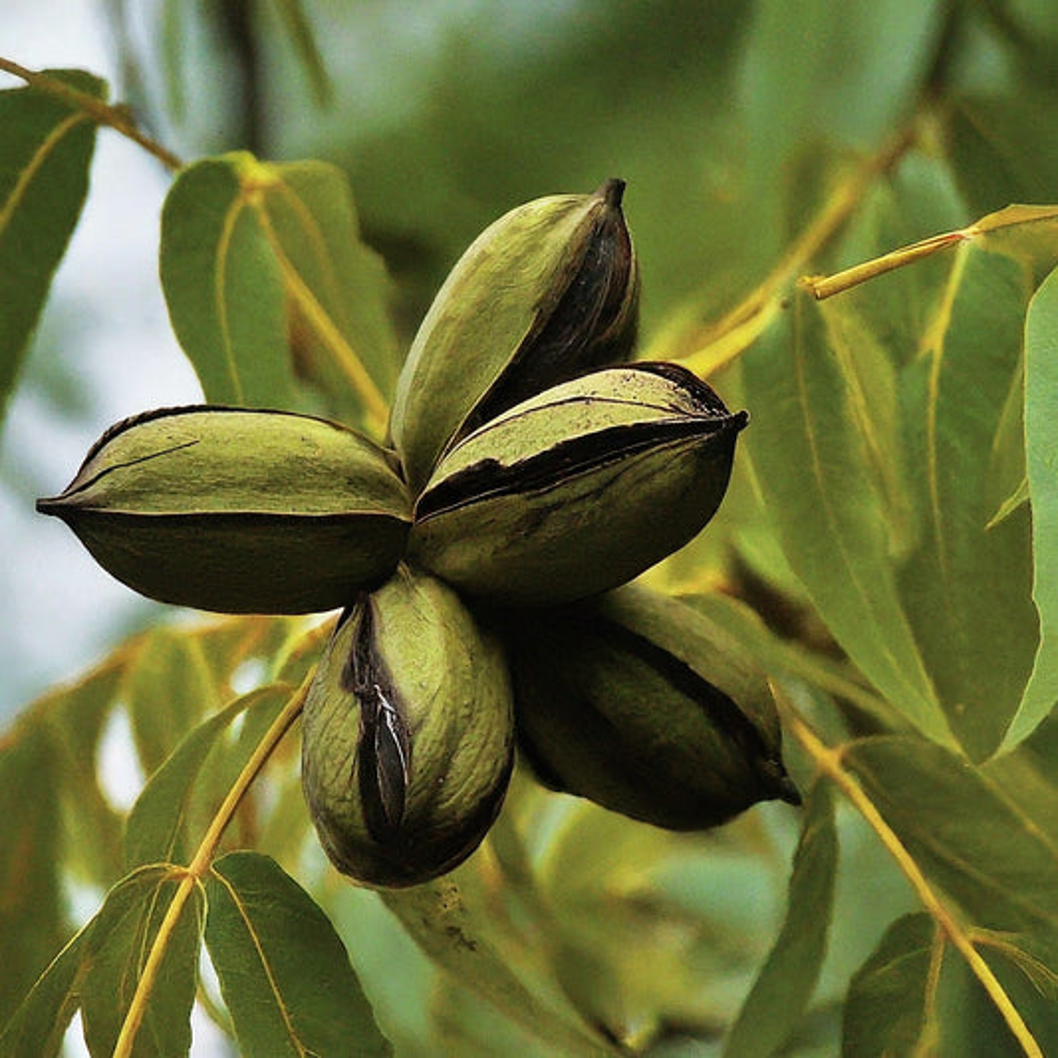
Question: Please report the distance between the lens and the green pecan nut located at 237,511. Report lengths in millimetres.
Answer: 357 millimeters

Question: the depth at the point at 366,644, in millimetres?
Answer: 360 millimeters

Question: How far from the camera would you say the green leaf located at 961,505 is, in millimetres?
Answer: 412 millimeters

